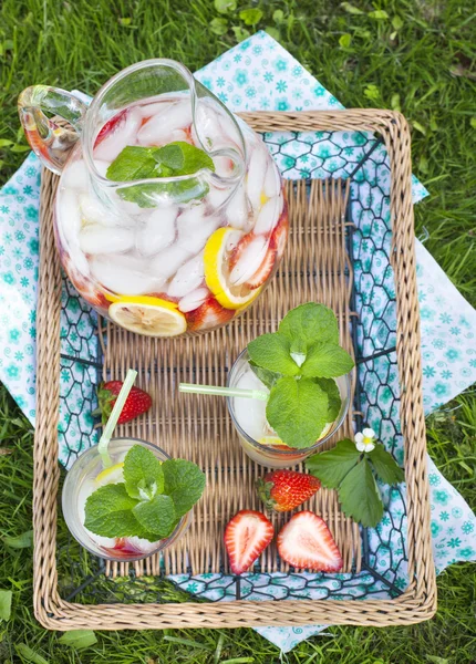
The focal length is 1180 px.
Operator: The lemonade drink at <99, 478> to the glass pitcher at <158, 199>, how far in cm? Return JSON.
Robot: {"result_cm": 21.8}
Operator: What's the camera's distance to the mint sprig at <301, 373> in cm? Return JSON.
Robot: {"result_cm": 75.1}
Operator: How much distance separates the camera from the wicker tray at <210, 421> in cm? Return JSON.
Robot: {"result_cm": 85.4}
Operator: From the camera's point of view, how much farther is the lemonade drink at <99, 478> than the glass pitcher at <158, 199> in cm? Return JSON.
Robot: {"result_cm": 11.7}
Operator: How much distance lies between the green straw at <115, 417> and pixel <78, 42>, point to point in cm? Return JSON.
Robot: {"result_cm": 38.6}
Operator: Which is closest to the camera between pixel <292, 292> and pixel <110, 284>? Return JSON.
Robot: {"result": "pixel <110, 284>"}
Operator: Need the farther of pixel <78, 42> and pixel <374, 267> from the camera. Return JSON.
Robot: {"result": "pixel <78, 42>"}
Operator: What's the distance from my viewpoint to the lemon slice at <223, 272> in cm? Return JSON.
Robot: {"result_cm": 72.7}
